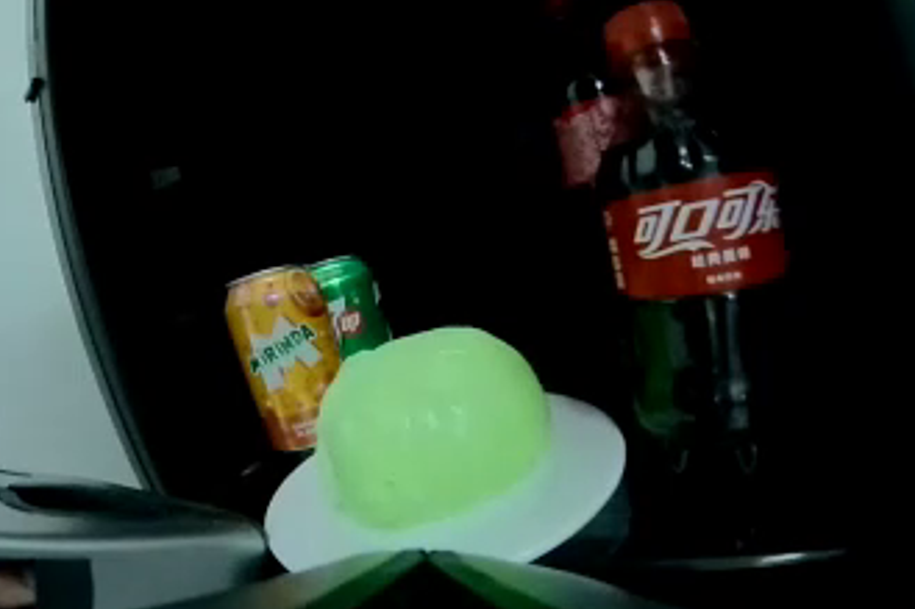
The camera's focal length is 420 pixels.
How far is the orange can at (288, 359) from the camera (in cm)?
24.7
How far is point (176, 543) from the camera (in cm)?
12.7
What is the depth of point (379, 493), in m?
0.139
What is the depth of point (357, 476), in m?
0.138
